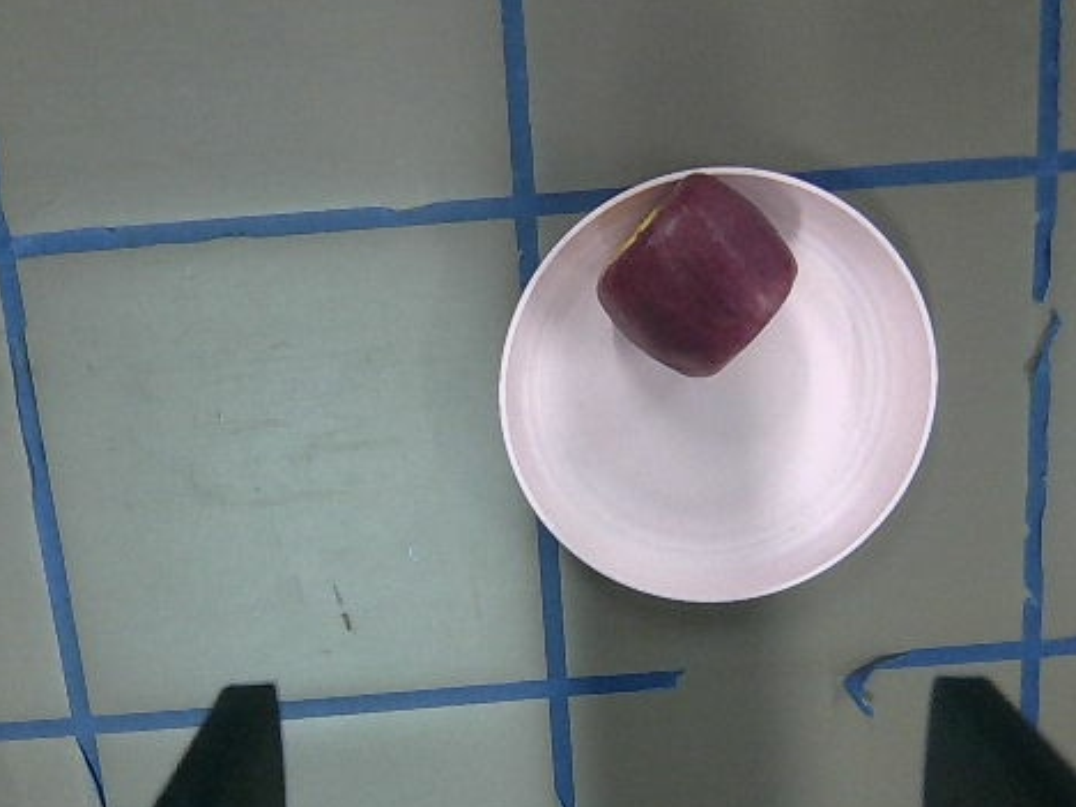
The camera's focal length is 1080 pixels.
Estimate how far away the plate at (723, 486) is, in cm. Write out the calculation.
Physical span ≈ 19.5 cm
Edges: (500, 385), (936, 385)
Apparent span = 936 - 500 = 436 px
Distance from the camera = focal length × physical span / apparent span = 1080 × 19.5 / 436 = 48.3 cm
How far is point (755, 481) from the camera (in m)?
0.509
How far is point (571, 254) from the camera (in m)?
0.468
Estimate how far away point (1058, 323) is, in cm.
50.0
